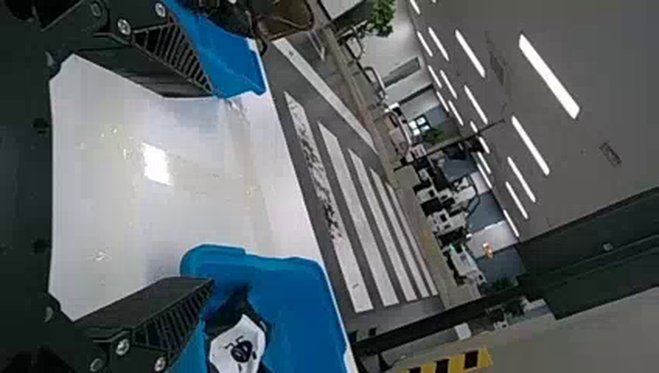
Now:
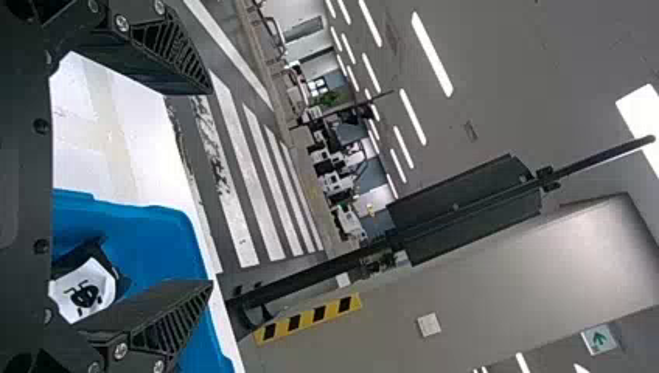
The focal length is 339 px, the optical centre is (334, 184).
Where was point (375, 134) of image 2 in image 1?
[485, 167]
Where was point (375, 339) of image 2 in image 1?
out of view
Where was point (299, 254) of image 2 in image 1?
[412, 299]
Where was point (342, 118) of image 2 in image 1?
[448, 154]
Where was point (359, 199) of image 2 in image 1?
[473, 238]
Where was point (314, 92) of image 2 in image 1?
[416, 131]
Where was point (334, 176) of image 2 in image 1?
[444, 214]
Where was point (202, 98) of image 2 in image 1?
[313, 148]
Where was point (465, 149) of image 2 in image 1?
[604, 176]
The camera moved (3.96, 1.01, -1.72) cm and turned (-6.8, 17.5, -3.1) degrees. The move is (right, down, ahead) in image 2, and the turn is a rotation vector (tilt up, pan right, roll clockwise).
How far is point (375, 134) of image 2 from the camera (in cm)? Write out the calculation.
In image 1: (485, 167)
Lens distortion: small
With the camera's turn undone = (485, 167) rotated by (6.8, -17.5, 3.1) degrees = (375, 134)
Disparity in x = 375 - 375 = 0 px, too small to triangulate
Estimated depth ≈ 781.0 cm
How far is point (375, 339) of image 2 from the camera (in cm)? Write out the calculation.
In image 1: out of view, so can't triangulate
Estimated depth ≈ 226.8 cm
